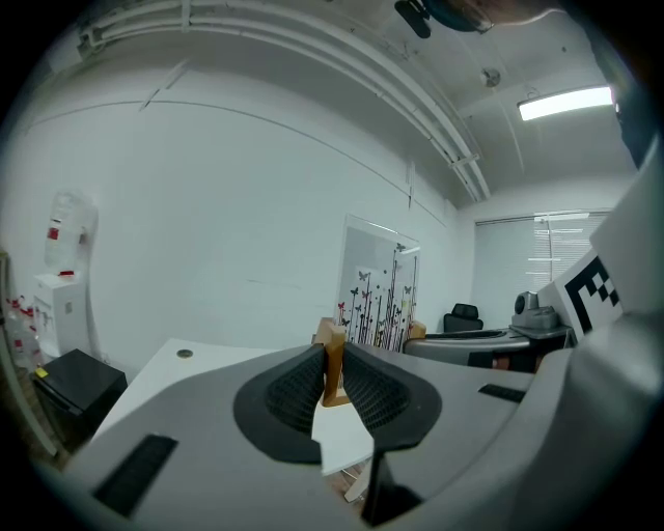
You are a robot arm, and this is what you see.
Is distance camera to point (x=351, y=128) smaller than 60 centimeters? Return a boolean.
False
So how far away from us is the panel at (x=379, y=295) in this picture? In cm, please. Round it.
12 centimeters
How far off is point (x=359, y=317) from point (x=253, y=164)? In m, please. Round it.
1.09 meters
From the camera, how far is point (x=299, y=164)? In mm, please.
940 millimeters
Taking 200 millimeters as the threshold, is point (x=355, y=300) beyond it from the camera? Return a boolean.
False
